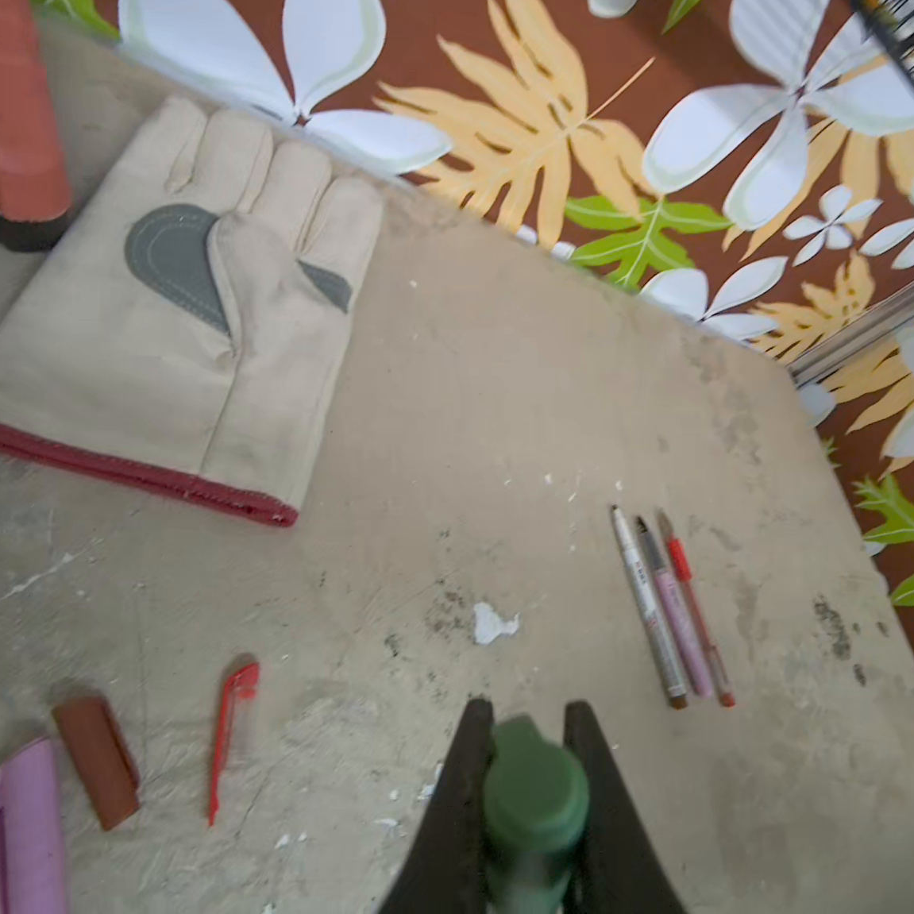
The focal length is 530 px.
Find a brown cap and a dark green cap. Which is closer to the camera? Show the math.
Brown cap: at (94, 773), depth ≈ 17.8 cm
Dark green cap: at (535, 792), depth ≈ 6.3 cm
Comparison: 6.3 < 17.8
Answer: dark green cap
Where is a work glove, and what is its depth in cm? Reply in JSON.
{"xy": [182, 316], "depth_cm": 26.4}
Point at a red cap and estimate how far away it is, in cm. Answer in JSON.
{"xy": [233, 729], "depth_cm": 21.2}
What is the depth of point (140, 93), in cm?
32.2
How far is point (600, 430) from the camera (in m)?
0.439
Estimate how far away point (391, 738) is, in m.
0.243
